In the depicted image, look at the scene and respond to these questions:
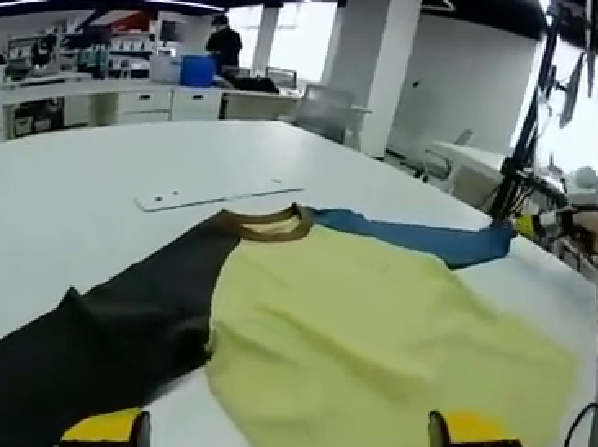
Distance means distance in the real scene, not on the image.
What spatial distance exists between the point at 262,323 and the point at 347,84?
15.188ft

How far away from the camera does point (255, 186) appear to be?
1.896 ft

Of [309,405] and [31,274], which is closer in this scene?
[309,405]

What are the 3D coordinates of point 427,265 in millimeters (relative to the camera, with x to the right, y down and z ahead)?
(167, 51, 425)

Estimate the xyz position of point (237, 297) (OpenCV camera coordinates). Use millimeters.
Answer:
(-55, 66, 301)

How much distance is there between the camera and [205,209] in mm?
468

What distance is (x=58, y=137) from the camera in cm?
70.8

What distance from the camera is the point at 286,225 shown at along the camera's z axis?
45.2cm

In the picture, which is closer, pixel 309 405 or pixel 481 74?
pixel 309 405

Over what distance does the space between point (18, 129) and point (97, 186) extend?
14.618ft

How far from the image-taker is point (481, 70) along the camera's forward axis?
416.3 centimetres

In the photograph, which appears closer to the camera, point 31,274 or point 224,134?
point 31,274

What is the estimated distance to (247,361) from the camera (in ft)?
0.775

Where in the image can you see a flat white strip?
(216, 193)

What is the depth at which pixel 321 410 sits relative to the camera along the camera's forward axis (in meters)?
0.210

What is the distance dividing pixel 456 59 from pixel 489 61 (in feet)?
1.694

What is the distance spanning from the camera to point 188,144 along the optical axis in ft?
2.520

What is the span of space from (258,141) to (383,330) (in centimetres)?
72.0
